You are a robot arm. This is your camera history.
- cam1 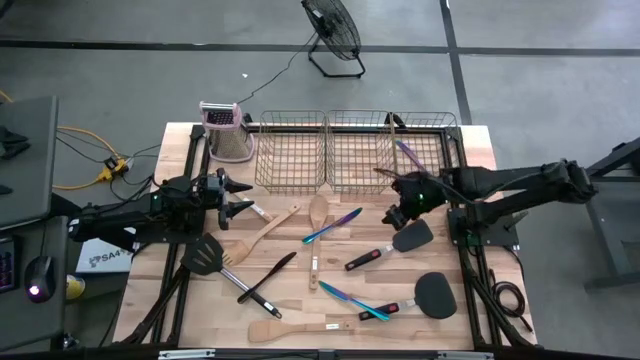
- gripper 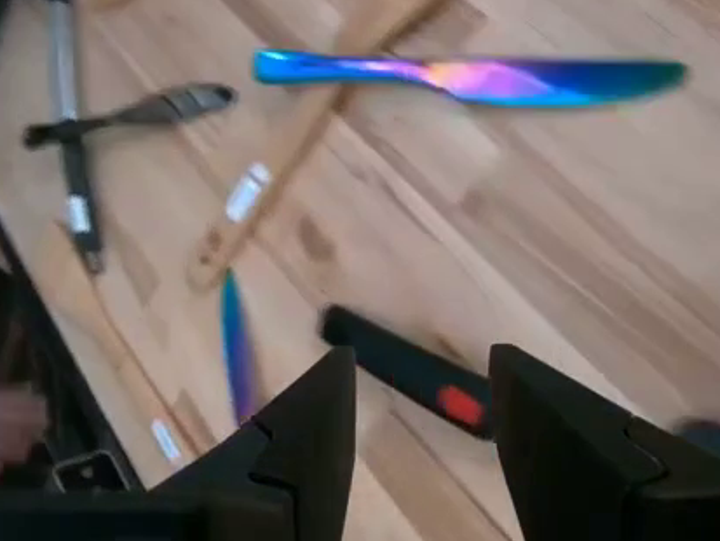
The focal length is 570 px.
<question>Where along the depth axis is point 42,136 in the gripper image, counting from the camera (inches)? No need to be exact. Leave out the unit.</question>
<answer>18</answer>
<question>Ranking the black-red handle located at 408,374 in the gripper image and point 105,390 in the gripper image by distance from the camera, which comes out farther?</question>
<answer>point 105,390 in the gripper image</answer>
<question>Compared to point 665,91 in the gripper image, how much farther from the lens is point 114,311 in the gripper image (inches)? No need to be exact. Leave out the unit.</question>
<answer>9</answer>
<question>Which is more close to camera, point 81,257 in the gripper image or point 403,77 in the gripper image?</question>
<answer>point 403,77 in the gripper image</answer>
